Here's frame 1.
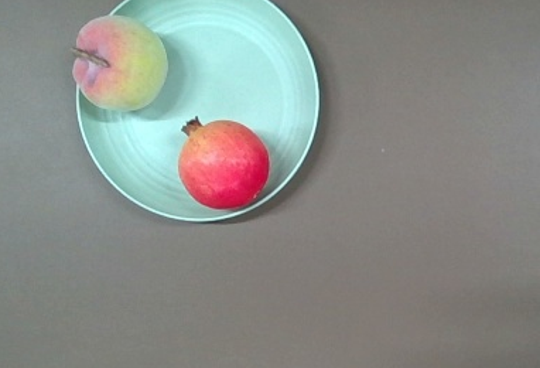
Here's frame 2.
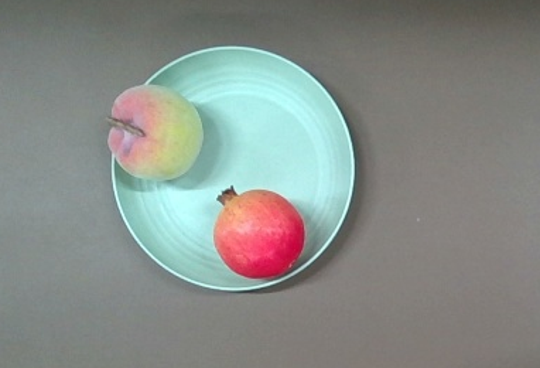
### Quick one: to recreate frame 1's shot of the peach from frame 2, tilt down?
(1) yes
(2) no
(1)

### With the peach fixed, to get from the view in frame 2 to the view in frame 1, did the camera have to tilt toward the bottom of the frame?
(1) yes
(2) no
(1)

